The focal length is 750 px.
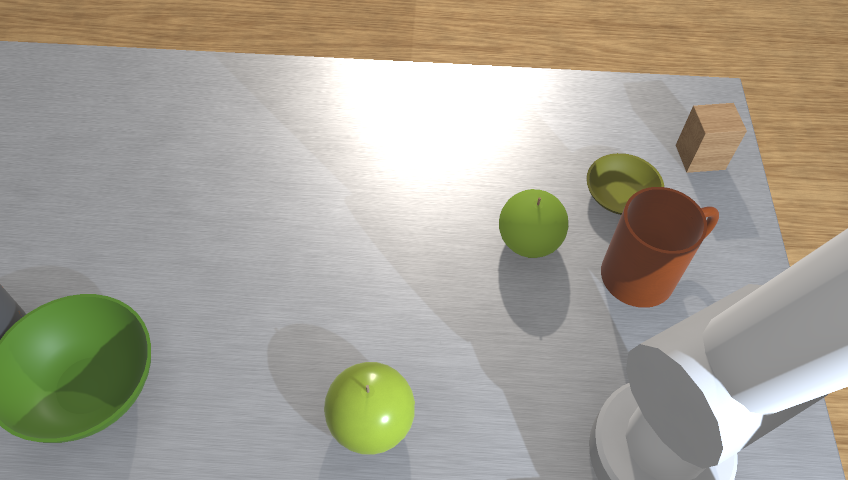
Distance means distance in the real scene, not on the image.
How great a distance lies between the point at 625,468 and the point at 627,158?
353mm

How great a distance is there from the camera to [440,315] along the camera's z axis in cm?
73.2

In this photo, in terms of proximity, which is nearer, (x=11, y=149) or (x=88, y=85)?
(x=11, y=149)

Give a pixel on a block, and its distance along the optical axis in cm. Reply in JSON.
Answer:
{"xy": [710, 137], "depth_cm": 79.1}

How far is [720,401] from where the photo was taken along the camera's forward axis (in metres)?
0.458

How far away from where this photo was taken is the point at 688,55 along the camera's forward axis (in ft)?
7.009

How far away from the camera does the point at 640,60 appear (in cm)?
212.1

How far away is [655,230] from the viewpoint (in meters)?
0.751

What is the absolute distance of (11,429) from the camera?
1.997 feet

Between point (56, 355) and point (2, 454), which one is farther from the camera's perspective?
point (56, 355)

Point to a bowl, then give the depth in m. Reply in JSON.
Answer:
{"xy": [620, 179], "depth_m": 0.827}

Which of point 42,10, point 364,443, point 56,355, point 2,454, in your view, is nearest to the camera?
point 364,443

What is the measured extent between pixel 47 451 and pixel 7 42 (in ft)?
1.817

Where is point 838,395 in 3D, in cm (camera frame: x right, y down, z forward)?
(86.7, 32.5, 156.3)

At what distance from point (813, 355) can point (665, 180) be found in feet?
1.556

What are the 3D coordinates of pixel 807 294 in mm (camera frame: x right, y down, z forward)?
(191, 27, 371)

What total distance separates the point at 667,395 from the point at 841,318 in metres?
0.164

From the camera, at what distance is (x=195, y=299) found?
2.416ft

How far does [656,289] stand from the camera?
0.711m
